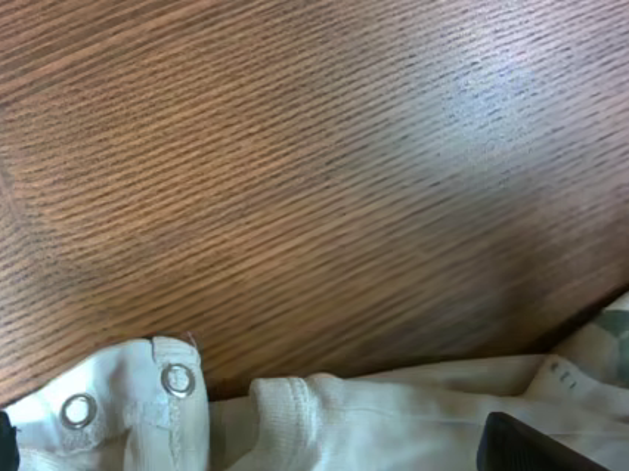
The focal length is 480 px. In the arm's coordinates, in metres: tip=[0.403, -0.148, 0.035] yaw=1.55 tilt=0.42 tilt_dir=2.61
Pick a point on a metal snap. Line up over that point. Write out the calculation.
Metal snap: at (177, 377)
Where the gripper would land: (215, 368)
Error right in the picture ≈ -0.011 m
Error up in the picture ≈ 0.001 m
Picture right, in the arm's axes = (cos(yaw), sin(yaw)) = (cos(1.55), sin(1.55)) = (0.021, 1.000)
Picture up, in the arm's axes = (-sin(yaw), cos(yaw)) = (-1.000, 0.021)
Move = error right · picture right + error up · picture up = -0.011 · (0.021, 1.000) + 0.001 · (-1.000, 0.021) = (-0.001, -0.011) m
New position = tip + move = (0.403, -0.148) + (-0.001, -0.011) = (0.402, -0.159) m
Distance to move = √((-0.001)² + (-0.011)²) = 0.011 m
Lined up already (within 0.02 m)? 0.011 < 0.02, so yes
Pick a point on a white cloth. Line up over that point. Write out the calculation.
White cloth: at (331, 452)
Where the gripper would land: (215, 368)
Error right in the picture ≈ 0.030 m
Error up in the picture ≈ -0.020 m
Picture right, in the arm's axes = (cos(yaw), sin(yaw)) = (cos(1.55), sin(1.55)) = (0.021, 1.000)
Picture up, in the arm's axes = (-sin(yaw), cos(yaw)) = (-1.000, 0.021)
Move = error right · picture right + error up · picture up = 0.030 · (0.021, 1.000) + (-0.020) · (-1.000, 0.021) = (0.021, 0.030) m
New position = tip + move = (0.403, -0.148) + (0.021, 0.030) = (0.424, -0.118) m
Distance to move = √(0.021² + 0.030²) = 0.037 m
Lined up already (within 0.02 m)? 0.037 ≥ 0.02, so no
